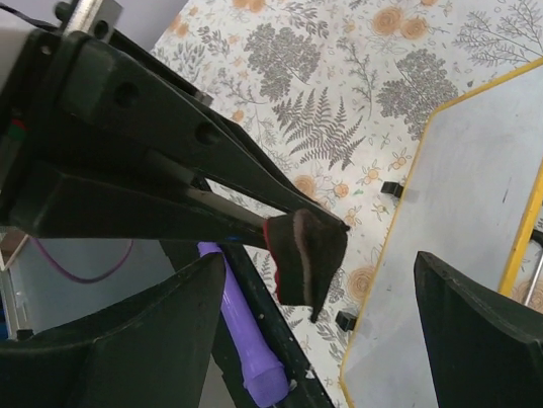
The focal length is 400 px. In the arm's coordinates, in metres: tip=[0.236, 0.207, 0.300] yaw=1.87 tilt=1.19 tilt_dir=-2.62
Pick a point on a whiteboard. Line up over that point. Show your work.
Whiteboard: at (488, 150)
Where the gripper would land: (320, 261)
Error right in the picture ≈ 0.049 m
Error up in the picture ≈ 0.093 m
Picture right, in the arm's axes = (cos(yaw), sin(yaw)) = (cos(1.87), sin(1.87)) = (-0.295, 0.956)
Picture up, in the arm's axes = (-sin(yaw), cos(yaw)) = (-0.956, -0.295)
Move = error right × picture right + error up × picture up = 0.049 × (-0.295, 0.956) + 0.093 × (-0.956, -0.295) = (-0.103, 0.019) m
Target = tip + move = (0.236, 0.207) + (-0.103, 0.019) = (0.133, 0.226) m
Length of the move = √((-0.103)² + 0.019²) = 0.105 m
Lined up to begin with (within 0.02 m)? 0.105 ≥ 0.02, so no
